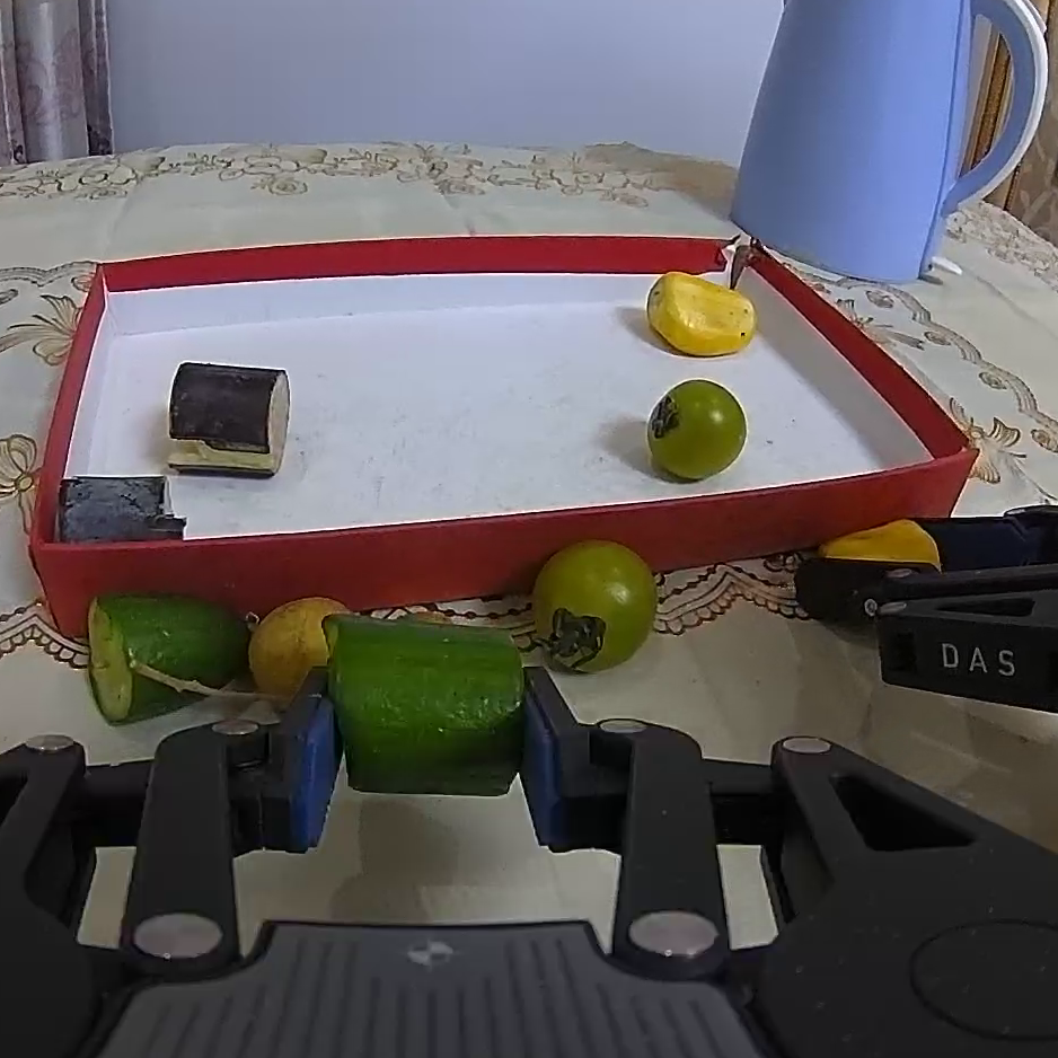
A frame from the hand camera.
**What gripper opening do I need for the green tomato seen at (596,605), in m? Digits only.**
0.033

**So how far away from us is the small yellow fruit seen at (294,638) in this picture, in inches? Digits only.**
7.7

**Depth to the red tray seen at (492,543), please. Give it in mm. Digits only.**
224

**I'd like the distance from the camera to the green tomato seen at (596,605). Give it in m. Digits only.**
0.207

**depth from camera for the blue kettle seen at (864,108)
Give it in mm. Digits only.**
448

